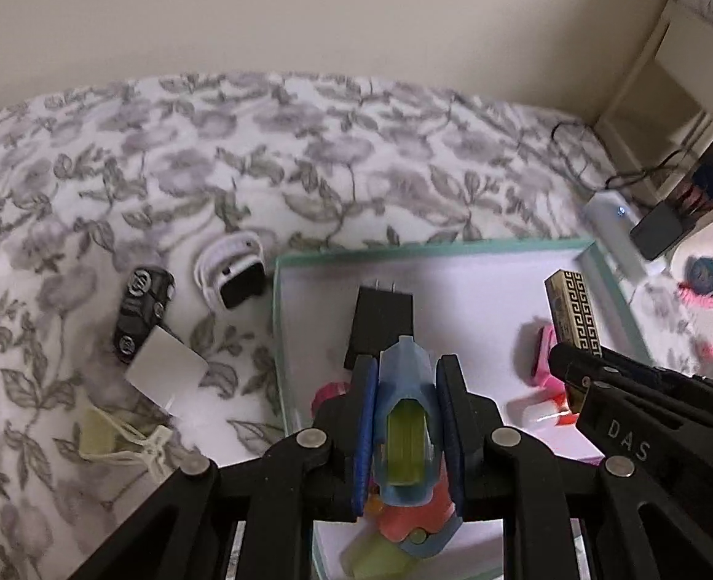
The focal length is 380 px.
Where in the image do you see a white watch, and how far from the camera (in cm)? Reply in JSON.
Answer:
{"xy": [232, 272], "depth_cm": 24.0}

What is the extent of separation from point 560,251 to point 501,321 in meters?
0.101

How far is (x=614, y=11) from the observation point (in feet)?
1.155

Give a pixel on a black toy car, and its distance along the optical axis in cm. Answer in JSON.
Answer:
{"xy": [143, 312], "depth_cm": 22.6}

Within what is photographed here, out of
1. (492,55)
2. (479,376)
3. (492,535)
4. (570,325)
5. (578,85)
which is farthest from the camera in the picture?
(578,85)

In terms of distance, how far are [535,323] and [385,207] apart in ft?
0.520

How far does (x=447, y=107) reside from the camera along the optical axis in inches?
17.04

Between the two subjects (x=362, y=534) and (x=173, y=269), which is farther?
(x=173, y=269)

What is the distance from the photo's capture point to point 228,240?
0.895 feet

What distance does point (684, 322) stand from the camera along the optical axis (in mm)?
313

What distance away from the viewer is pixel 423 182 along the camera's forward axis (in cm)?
35.0

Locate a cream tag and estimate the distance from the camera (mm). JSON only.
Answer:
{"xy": [98, 436], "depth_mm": 199}

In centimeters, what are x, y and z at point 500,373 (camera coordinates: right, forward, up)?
(10.4, 25.9, -6.2)

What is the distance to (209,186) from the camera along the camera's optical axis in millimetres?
312

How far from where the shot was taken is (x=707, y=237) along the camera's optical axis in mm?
319

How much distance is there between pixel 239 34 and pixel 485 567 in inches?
23.30

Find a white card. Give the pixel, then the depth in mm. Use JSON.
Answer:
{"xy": [165, 371], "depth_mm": 207}

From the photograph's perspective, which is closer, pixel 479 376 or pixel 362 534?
pixel 362 534

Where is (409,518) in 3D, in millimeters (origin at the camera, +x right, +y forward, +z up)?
(26, 184, -129)

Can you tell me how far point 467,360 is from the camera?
0.858ft

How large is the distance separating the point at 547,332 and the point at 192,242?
0.942ft
